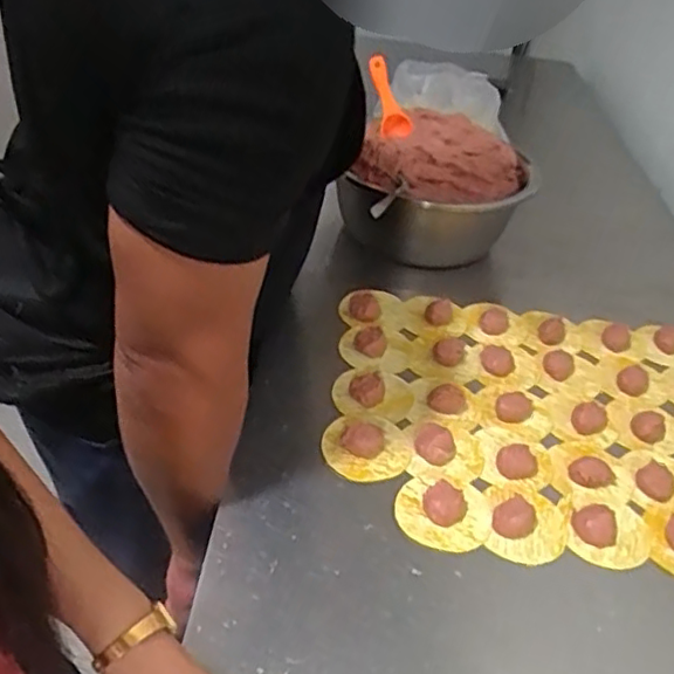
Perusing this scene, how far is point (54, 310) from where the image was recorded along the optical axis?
25.93 inches

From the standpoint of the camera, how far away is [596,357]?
834mm

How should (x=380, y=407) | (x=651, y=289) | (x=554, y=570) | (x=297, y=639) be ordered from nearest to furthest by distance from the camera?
(x=297, y=639) < (x=554, y=570) < (x=380, y=407) < (x=651, y=289)

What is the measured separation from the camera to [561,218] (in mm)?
933

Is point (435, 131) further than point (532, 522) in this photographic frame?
Yes

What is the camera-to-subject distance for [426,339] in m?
0.822

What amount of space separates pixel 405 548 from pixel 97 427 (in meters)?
0.325

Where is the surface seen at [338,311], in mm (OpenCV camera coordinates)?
(2, -31, 861)

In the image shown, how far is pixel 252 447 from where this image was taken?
67.0cm

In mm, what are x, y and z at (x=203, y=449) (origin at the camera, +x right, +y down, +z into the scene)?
(-106, 89, 561)

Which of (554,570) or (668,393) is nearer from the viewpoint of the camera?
(554,570)

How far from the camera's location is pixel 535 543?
0.614 meters

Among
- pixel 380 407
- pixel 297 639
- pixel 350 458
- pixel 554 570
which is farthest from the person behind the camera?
pixel 380 407

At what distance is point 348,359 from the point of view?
2.581 feet

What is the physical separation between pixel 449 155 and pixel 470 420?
0.377 meters

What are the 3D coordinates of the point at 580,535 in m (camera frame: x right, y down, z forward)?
(0.212, 0.173, 0.618)

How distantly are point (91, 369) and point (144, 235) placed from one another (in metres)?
0.254

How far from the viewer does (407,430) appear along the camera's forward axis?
2.338 feet

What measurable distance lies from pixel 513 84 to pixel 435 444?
4.665ft

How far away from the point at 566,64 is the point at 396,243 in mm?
1157

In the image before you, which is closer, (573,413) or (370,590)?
(370,590)

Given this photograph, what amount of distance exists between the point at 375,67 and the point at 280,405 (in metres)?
0.510

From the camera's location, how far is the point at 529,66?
5.821ft
